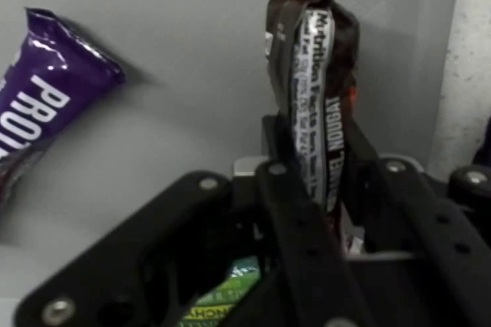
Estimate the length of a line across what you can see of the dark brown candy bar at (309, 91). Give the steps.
Actual size ≈ 2.4 cm
Edge pixels: (272, 89), (354, 94)
Size in the image = √((354 - 272)² + (94 - 89)²) = 82 px
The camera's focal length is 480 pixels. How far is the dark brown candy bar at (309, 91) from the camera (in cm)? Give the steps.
Distance from the camera = focal length · actual size / size in the image = 480 · 2.4 / 82 = 14.0 cm
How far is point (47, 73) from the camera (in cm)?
19.4
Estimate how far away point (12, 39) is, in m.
0.211
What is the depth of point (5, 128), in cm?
19.9
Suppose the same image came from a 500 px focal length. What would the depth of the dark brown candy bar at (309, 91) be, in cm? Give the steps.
Distance from the camera = focal length · actual size / size in the image = 500 · 2.4 / 82 = 14.6 cm
